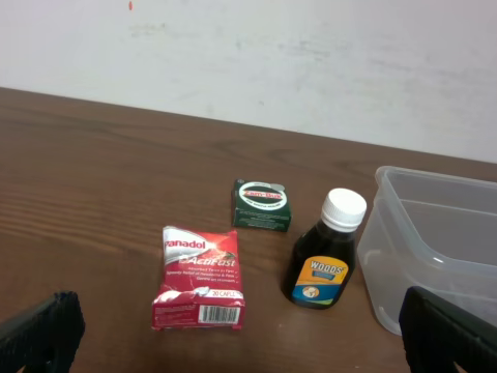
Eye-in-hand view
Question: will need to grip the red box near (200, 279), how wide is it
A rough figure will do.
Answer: Roughly 60 mm

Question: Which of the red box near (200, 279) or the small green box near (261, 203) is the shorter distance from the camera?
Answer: The red box

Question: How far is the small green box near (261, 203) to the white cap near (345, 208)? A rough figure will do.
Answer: Roughly 144 mm

